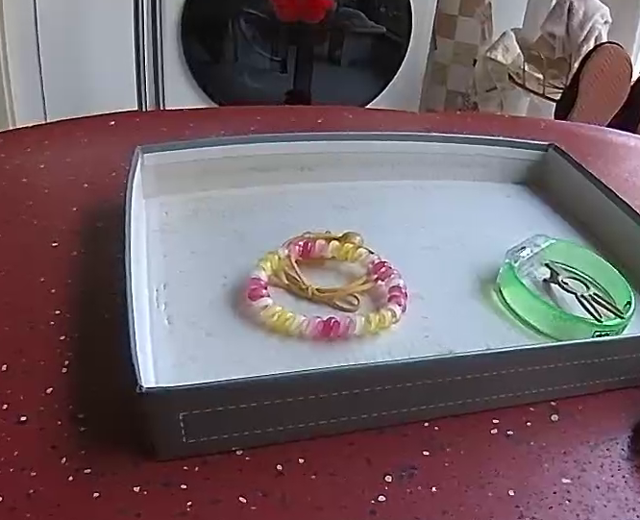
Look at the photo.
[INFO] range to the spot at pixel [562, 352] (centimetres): 22.0
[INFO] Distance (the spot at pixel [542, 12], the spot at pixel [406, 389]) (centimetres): 141.2
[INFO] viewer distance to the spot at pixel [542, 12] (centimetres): 133.2
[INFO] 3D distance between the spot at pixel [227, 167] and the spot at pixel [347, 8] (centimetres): 102.0
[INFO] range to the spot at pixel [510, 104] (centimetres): 118.4
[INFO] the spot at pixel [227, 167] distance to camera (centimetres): 37.1
